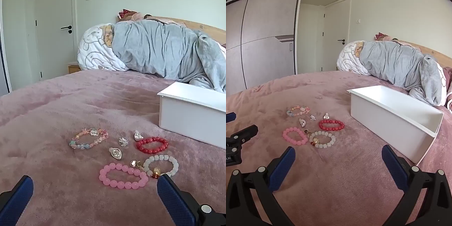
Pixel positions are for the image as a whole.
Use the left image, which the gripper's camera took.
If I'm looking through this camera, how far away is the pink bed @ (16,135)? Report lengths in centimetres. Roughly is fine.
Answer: Maybe 31 centimetres.
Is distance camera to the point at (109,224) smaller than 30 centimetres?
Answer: yep
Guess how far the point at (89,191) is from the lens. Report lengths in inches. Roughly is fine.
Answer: It's about 8 inches away.
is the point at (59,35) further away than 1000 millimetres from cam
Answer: yep
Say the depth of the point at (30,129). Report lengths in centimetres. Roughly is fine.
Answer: 34 centimetres or so.
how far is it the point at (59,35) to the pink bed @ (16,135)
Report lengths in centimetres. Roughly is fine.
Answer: Best guess: 209 centimetres.
